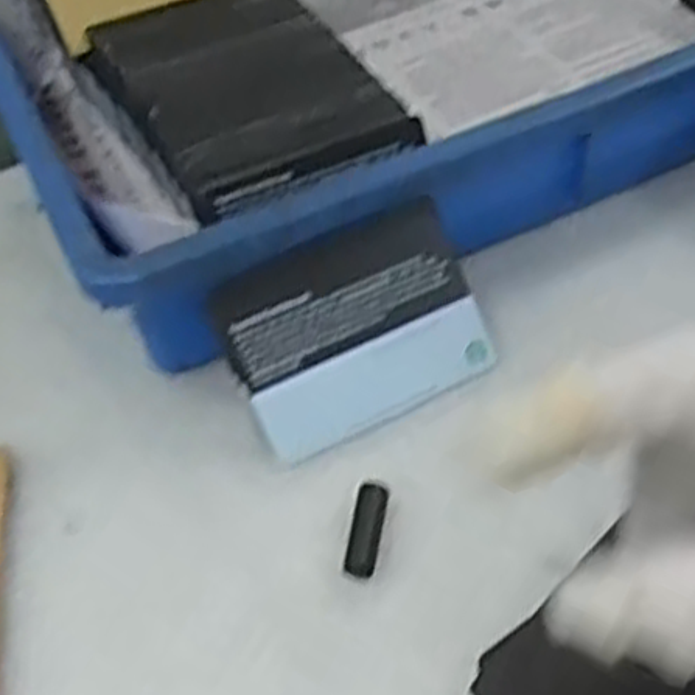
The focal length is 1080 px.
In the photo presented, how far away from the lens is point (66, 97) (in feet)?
1.69

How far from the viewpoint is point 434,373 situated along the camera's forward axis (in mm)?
372

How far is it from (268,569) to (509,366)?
110 millimetres

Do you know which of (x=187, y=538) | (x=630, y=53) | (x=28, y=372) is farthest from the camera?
(x=630, y=53)

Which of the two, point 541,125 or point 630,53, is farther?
point 630,53

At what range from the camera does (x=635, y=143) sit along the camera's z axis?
41.6 centimetres

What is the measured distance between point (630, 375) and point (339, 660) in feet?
0.48

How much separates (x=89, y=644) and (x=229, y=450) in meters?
0.08

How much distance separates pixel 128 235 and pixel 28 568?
12.8 centimetres

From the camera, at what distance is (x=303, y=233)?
35.4 cm

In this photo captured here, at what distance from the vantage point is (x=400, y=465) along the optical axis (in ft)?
1.16

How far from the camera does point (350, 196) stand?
0.36 metres

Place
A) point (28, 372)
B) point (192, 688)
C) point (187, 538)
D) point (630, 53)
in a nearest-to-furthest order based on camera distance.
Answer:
point (192, 688) < point (187, 538) < point (28, 372) < point (630, 53)

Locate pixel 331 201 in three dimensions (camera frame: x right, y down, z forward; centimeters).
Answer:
(-0.5, -4.8, 35.5)

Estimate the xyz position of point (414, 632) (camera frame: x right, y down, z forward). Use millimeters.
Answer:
(20, 83, 314)

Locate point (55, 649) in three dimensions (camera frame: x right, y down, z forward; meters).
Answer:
(-0.085, 0.088, 0.322)

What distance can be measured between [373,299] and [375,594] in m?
0.10

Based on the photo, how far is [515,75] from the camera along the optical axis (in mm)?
487

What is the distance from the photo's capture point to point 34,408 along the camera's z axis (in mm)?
387

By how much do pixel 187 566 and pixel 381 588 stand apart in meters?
0.06

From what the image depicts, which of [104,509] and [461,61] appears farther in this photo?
[461,61]

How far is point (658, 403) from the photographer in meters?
0.20

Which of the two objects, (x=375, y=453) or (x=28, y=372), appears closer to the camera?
(x=375, y=453)
